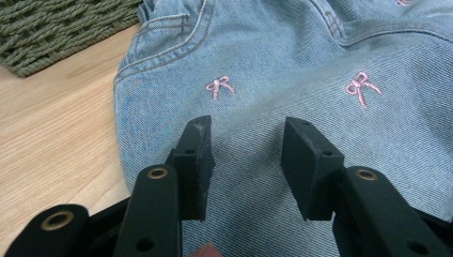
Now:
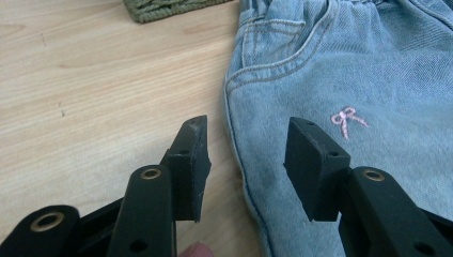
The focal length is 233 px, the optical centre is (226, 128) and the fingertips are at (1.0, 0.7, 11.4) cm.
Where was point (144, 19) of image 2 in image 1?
[25, 73]
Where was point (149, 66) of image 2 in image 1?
[31, 119]
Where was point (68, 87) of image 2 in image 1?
out of view
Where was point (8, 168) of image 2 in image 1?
out of view
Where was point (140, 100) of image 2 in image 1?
[22, 155]
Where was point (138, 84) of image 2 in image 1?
[20, 139]
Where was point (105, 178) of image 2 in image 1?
out of view
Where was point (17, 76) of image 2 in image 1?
out of view
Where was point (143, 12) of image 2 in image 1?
[20, 67]
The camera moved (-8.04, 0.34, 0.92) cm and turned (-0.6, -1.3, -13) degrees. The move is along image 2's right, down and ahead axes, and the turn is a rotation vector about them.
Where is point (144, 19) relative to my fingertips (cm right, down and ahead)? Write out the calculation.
In image 1: (25, 73)
Lens distortion: small
Corrected for the turn = (25, 73) rotated by (0.6, 1.3, 13) degrees = (51, 29)
Parallax in x = 51 - 144 = -93 px
Pixels from centre = 51 - 226 = -175 px
Depth = (focal length * move right - pixels from centre * move ahead) / parallax = (233 * (-8.04) - (-175) * 0.92) / (-93) = (-1873.32 - (-161)) / (-93) = -1712.32 / (-93) = 18.4 cm
Right of the camera = (x - centre x) * depth / focal length = (144 - 226) * 18.4 / 233 = -6.5 cm
Down from the camera = (y - centre y) * depth / focal length = (19 - 128) * 18.4 / 233 = -8.6 cm
From the fingertips = (right, down, depth) - fingertips = (-6.5, -8.6, 18.4) - (1.0, 0.7, 11.4) = (-7.5, -9.3, 7.0) cm
Between the fingers? no
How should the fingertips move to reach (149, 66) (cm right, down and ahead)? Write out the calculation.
In image 1: (31, 119)
Lens distortion: small
Corrected for the turn = (31, 119) rotated by (0.6, 1.3, 13) degrees = (47, 74)
Parallax in x = 47 - 149 = -102 px
Pixels from centre = 47 - 226 = -179 px
Depth = (focal length * move right - pixels from centre * move ahead) / parallax = (233 * (-8.04) - (-179) * 0.92) / (-102) = (-1873.32 - (-164.68)) / (-102) = -1708.64 / (-102) = 16.8 cm
Right of the camera = (x - centre x) * depth / focal length = (149 - 226) * 16.8 / 233 = -5.6 cm
Down from the camera = (y - centre y) * depth / focal length = (66 - 128) * 16.8 / 233 = -4.5 cm
From the fingertips = (right, down, depth) - fingertips = (-5.6, -4.5, 16.8) - (1.0, 0.7, 11.4) = (-6.6, -5.2, 5.4) cm
Between the fingers? no
